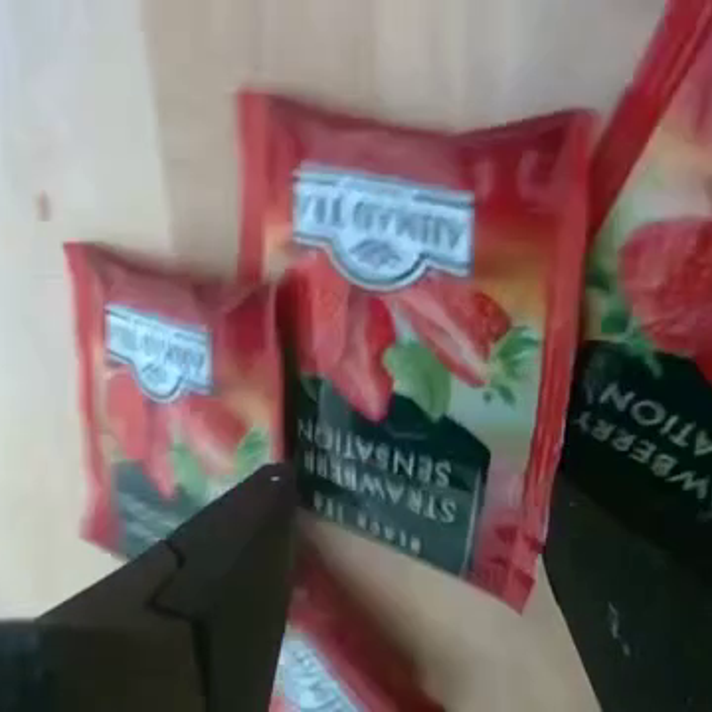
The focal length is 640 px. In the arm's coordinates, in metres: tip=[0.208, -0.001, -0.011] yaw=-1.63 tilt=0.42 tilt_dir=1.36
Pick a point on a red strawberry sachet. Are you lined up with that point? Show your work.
Red strawberry sachet: at (420, 339)
Going straight down, the gripper lands at: (412, 476)
Offset right in the picture ≈ 0.002 m
Offset up in the picture ≈ 0.026 m
Picture right, in the arm's axes = (cos(yaw), sin(yaw)) = (cos(-1.63), sin(-1.63)) = (-0.059, -0.998)
Picture up, in the arm's axes = (-sin(yaw), cos(yaw)) = (0.998, -0.059)
Move = offset right × picture right + offset up × picture up = 0.002 × (-0.059, -0.998) + 0.026 × (0.998, -0.059) = (0.026, -0.004) m
Target = tip + move = (0.208, -0.001) + (0.026, -0.004) = (0.234, -0.005) m
Distance to move = √(0.026² + (-0.004)²) = 0.026 m
Lined up (within 0.02 m)? 0.026 ≥ 0.02, so no
